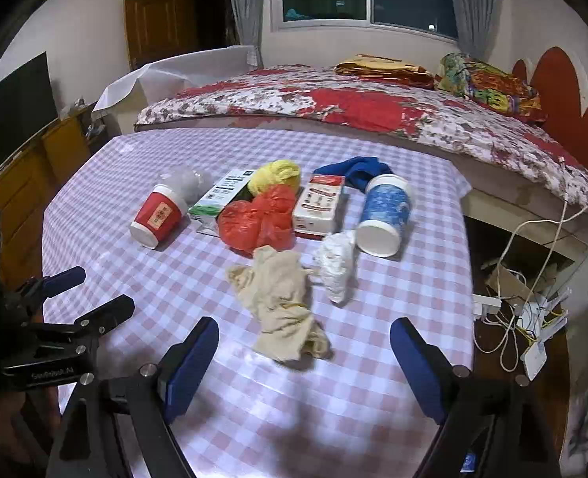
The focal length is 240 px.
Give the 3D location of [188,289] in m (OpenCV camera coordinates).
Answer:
(-0.129, 0.060, 0.270)

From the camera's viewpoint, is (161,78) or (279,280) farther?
(161,78)

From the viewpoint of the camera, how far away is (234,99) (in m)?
0.670

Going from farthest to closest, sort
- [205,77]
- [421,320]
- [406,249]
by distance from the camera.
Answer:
1. [205,77]
2. [406,249]
3. [421,320]

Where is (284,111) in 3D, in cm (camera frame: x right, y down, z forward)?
(-2.9, -35.8, 61.0)

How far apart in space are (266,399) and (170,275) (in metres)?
0.201

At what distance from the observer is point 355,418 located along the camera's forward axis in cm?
15.5

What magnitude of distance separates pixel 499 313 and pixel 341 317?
2.608ft

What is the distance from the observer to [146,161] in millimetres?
581

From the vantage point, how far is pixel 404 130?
0.510 m

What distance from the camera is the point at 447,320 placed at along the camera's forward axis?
206 millimetres

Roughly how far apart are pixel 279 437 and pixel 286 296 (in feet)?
0.420

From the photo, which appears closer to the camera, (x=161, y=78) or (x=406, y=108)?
(x=406, y=108)

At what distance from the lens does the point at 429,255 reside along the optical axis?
273 millimetres

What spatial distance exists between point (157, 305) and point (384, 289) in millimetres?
268

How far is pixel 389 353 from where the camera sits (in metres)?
0.194

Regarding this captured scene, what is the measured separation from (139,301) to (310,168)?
0.371m

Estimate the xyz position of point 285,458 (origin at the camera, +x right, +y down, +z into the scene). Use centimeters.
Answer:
(-0.9, 17.4, 13.4)

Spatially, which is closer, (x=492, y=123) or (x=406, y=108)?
(x=406, y=108)

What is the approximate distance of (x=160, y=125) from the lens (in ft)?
2.626

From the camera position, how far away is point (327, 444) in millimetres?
141

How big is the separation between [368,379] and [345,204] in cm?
25.5

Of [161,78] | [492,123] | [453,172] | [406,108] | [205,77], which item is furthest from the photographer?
[205,77]
